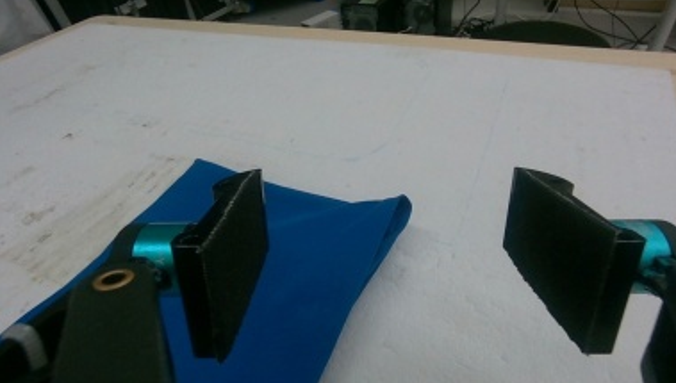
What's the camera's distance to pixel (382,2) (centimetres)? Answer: Roughly 154 cm.
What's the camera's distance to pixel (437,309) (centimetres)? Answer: Roughly 19 cm.
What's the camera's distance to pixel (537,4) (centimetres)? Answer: Roughly 213 cm.
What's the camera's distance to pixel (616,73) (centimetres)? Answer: Roughly 33 cm.
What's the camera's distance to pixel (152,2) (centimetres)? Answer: Roughly 184 cm.
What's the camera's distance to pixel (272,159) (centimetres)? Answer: Roughly 30 cm.
